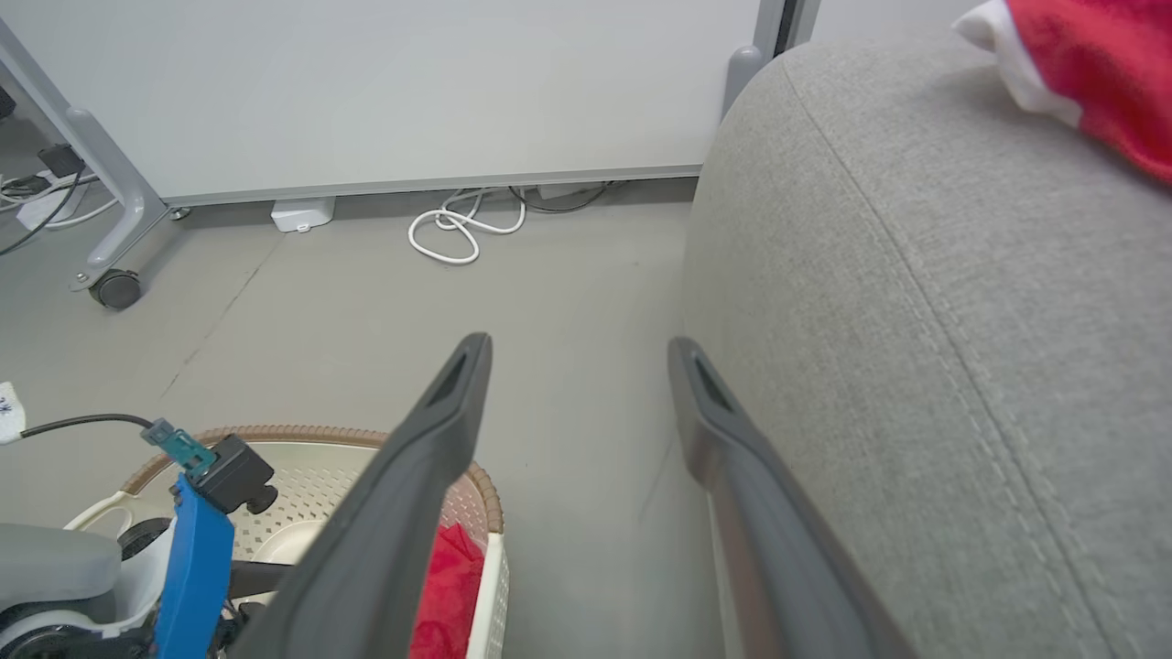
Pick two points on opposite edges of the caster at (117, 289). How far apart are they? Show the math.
Real size ~ 6.5 cm
Edges: (102, 304), (136, 272)
Apparent size = sqrt((136 - 102)**2 + (304 - 272)**2) = 47 px
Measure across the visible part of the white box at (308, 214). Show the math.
Real size ~ 9.8 cm
Edges: (272, 217), (333, 213)
Apparent size = sqrt((333 - 272)**2 + (217 - 213)**2) = 61 px
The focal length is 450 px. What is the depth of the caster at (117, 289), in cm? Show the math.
Distance from the camera = focal length * real size / apparent size = 450 * 6.5 / 47 = 62.2 cm
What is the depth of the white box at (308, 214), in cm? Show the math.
Distance from the camera = focal length * real size / apparent size = 450 * 9.8 / 61 = 72.3 cm
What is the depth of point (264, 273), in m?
0.694
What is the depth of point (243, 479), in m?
0.238
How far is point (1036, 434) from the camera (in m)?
0.107
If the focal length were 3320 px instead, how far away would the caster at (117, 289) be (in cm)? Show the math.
Distance from the camera = focal length * real size / apparent size = 3320 * 6.5 / 47 = 459.1 cm
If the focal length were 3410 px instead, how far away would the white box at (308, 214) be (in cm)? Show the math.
Distance from the camera = focal length * real size / apparent size = 3410 * 9.8 / 61 = 547.8 cm
